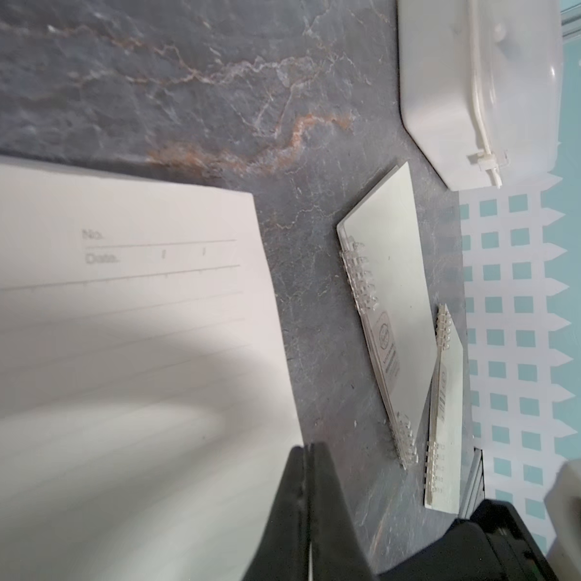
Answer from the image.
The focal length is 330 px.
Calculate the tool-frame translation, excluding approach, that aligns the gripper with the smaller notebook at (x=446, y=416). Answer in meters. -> 0.169 meters to the right, 0.219 meters down
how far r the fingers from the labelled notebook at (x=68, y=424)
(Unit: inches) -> 2.5 inches
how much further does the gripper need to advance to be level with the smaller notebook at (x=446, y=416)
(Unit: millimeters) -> 214 millimeters
